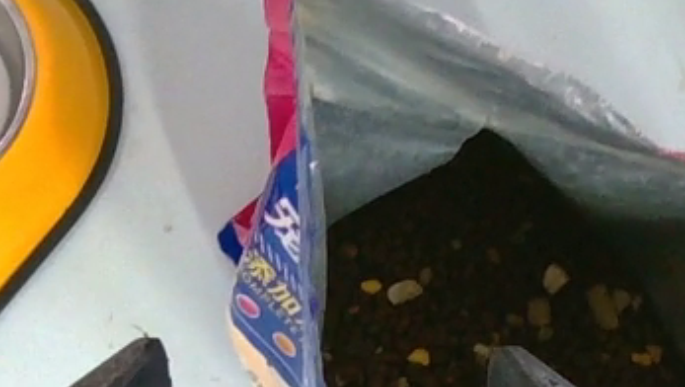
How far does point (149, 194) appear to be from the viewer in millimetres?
477

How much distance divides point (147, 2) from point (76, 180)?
0.381 feet

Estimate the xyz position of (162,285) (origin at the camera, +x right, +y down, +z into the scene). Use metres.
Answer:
(-0.100, 0.051, 0.466)

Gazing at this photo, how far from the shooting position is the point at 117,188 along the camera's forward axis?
0.476 meters

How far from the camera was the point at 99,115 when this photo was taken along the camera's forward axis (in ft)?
1.554

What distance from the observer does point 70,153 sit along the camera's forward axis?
1.492ft

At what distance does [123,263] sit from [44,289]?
0.045m

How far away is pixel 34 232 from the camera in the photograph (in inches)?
17.82

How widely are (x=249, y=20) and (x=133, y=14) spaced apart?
6.8 cm

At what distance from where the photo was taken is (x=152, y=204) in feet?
1.562

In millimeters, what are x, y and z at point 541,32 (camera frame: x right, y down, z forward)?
(120, -97, 523)

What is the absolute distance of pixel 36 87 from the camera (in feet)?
1.441

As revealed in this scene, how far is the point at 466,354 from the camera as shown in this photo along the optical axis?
357 millimetres

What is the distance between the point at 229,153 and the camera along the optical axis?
48.7 cm

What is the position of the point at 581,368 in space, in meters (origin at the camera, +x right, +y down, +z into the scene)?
(0.104, 0.076, 0.364)

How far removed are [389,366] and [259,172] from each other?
171 mm
